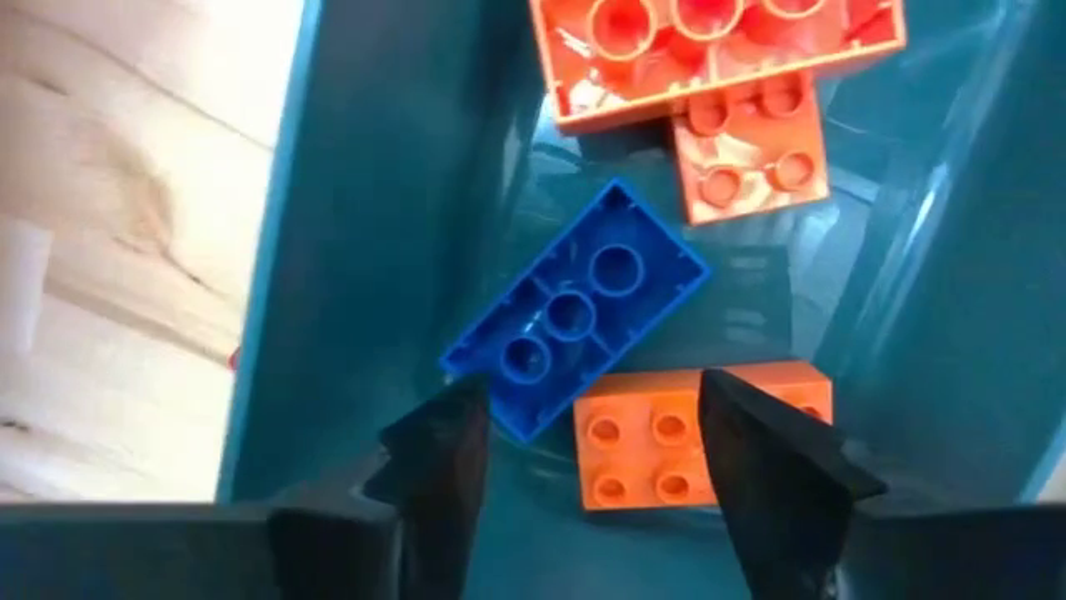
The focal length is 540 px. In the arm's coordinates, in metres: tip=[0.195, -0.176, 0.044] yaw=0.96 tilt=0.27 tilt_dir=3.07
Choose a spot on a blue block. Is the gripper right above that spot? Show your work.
Blue block: pixel (617, 272)
Spot straight below the gripper: (595, 367)
Error right in the picture ≈ 0.004 m
Error up in the picture ≈ 0.024 m
Picture right, in the arm's axes = (cos(yaw), sin(yaw)) = (cos(0.96), sin(0.96)) = (0.574, 0.819)
Picture up, in the arm's axes = (-sin(yaw), cos(yaw)) = (-0.819, 0.574)
Move = error right * picture right + error up * picture up = 0.004 * (0.574, 0.819) + 0.024 * (-0.819, 0.574) = (-0.017, 0.017) m
Target = tip + move = (0.195, -0.176) + (-0.017, 0.017) = (0.178, -0.159) m
Length of the move = sqrt((-0.017)^2 + 0.017^2) = 0.024 m
Lined up (within 0.02 m)? 0.024 >= 0.02, so no
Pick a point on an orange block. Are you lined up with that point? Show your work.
Orange block: pixel (638, 55)
Spot straight below the gripper: (595, 367)
Error right in the picture ≈ 0.007 m
Error up in the picture ≈ 0.066 m
Picture right, in the arm's axes = (cos(yaw), sin(yaw)) = (cos(0.96), sin(0.96)) = (0.574, 0.819)
Picture up, in the arm's axes = (-sin(yaw), cos(yaw)) = (-0.819, 0.574)
Move = error right * picture right + error up * picture up = 0.007 * (0.574, 0.819) + 0.066 * (-0.819, 0.574) = (-0.050, 0.044) m
Target = tip + move = (0.195, -0.176) + (-0.050, 0.044) = (0.145, -0.132) m
Length of the move = sqrt((-0.050)^2 + 0.044^2) = 0.067 m
Lined up (within 0.02 m)? 0.067 >= 0.02, so no
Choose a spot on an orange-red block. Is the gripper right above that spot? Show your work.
Orange-red block: pixel (750, 144)
Spot straight below the gripper: (595, 367)
Error right in the picture ≈ 0.034 m
Error up in the picture ≈ 0.053 m
Picture right, in the arm's axes = (cos(yaw), sin(yaw)) = (cos(0.96), sin(0.96)) = (0.574, 0.819)
Picture up, in the arm's axes = (-sin(yaw), cos(yaw)) = (-0.819, 0.574)
Move = error right * picture right + error up * picture up = 0.034 * (0.574, 0.819) + 0.053 * (-0.819, 0.574) = (-0.024, 0.058) m
Target = tip + move = (0.195, -0.176) + (-0.024, 0.058) = (0.171, -0.118) m
Length of the move = sqrt((-0.024)^2 + 0.058^2) = 0.063 m
Lined up (within 0.02 m)? 0.063 >= 0.02, so no
